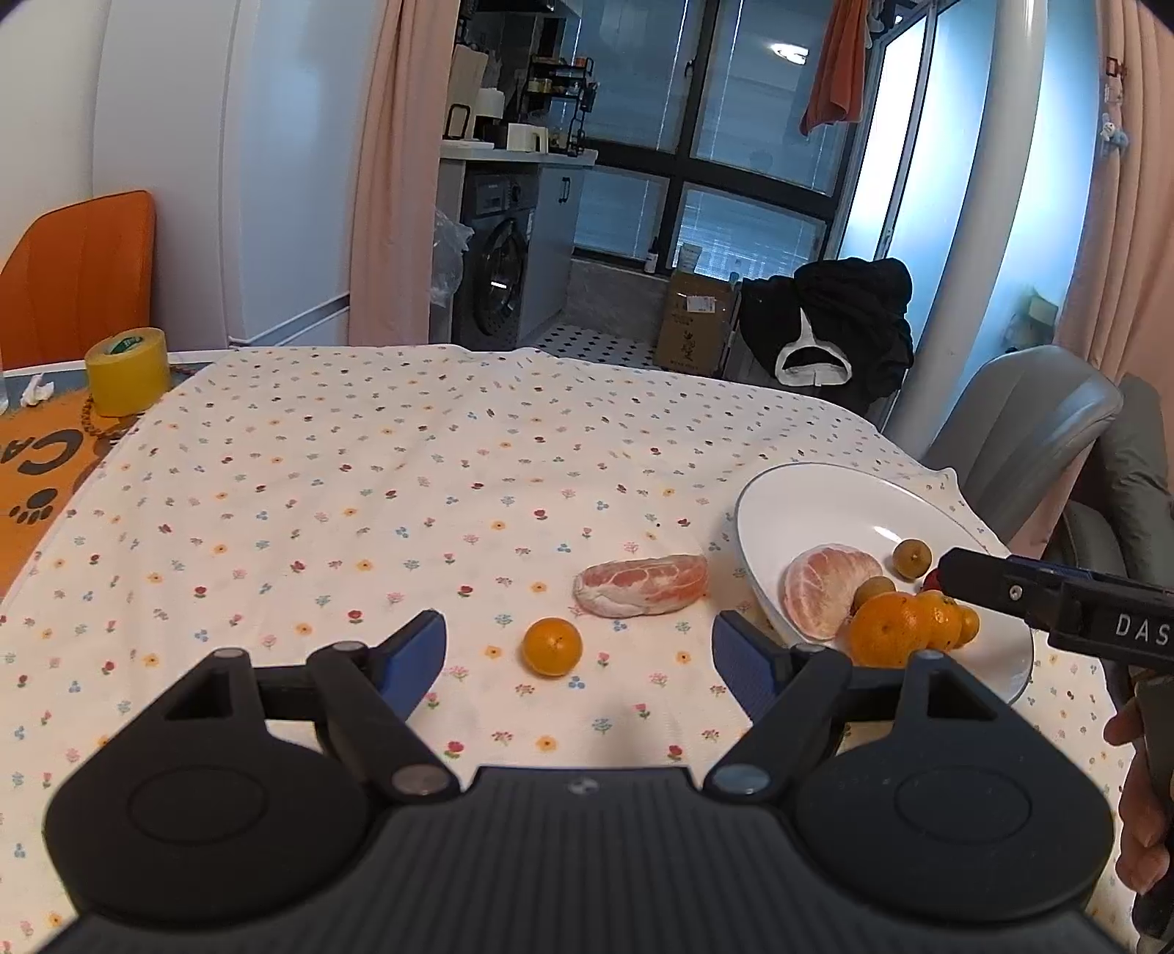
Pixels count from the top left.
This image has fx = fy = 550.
the small orange at (552, 646) width estimate (mm):
25
distance camera to the white plate at (815, 500) (mm):
335
proximity winner the grey chair at (1021, 434) vs the yellow tape roll at (127, 371):
yellow tape roll
